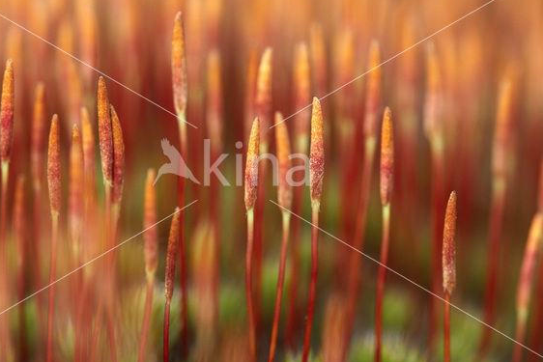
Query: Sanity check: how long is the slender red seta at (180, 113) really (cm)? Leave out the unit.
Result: 1.7
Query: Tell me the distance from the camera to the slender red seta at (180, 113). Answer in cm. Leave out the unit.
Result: 5.4
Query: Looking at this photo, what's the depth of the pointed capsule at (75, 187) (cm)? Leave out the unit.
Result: 4.9
